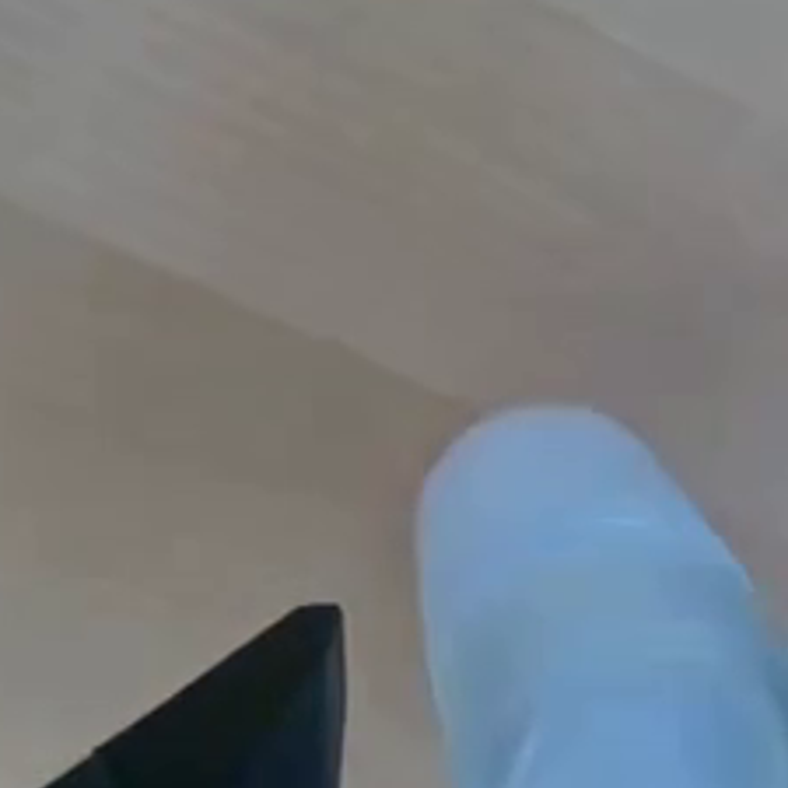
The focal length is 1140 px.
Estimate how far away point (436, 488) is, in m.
0.14
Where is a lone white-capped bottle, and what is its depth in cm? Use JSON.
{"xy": [611, 677], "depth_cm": 9.2}
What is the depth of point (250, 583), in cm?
15.0
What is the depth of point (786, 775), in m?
0.09
